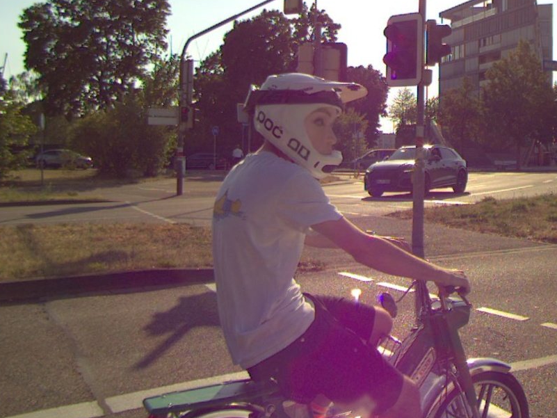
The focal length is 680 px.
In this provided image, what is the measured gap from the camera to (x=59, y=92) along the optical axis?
248ft

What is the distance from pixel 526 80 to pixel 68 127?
53.6m

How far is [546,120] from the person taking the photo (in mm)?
66934

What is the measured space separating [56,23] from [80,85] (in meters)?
7.51

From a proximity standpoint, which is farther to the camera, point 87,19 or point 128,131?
point 87,19

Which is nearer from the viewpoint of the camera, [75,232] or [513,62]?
[75,232]

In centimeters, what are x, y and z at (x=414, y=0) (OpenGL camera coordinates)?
(194, 287, -944)

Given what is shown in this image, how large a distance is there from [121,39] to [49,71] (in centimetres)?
807

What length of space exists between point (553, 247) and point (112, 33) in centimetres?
6721

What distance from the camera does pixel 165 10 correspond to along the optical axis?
74.1m

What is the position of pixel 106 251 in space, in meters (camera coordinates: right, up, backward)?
(-1.94, -0.44, -8.39)

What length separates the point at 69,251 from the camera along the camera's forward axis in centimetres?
856

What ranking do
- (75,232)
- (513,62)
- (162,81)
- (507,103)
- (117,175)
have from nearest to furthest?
1. (75,232)
2. (117,175)
3. (162,81)
4. (507,103)
5. (513,62)

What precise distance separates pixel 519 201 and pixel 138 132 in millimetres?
23226

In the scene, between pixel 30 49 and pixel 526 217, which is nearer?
pixel 526 217

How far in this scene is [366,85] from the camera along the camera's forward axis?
87.9 inches

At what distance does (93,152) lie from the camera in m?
34.4

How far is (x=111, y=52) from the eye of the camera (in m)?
79.8

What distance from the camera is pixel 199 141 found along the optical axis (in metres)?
65.7

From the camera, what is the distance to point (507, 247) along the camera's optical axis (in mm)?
8859

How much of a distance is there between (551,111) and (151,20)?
43519 millimetres

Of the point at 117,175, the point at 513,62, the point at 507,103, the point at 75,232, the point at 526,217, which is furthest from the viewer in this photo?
the point at 513,62

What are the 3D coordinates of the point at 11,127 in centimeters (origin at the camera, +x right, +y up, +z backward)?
(-1028, 315, -2854)
